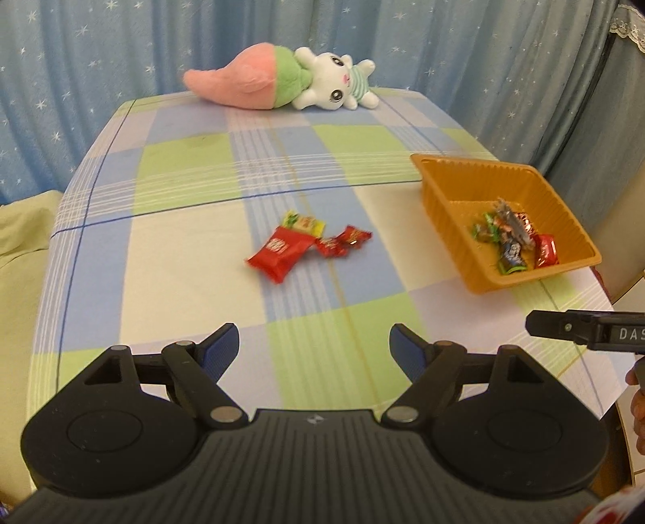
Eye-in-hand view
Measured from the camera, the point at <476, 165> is 0.388 metres away.
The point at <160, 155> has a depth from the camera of 0.417 metres.
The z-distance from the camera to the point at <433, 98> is 0.898 metres.
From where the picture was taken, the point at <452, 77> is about 0.828 metres away.
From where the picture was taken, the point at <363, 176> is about 0.428 metres away.
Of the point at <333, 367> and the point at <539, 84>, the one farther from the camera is the point at <539, 84>.
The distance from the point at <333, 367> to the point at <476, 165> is 0.349 metres.
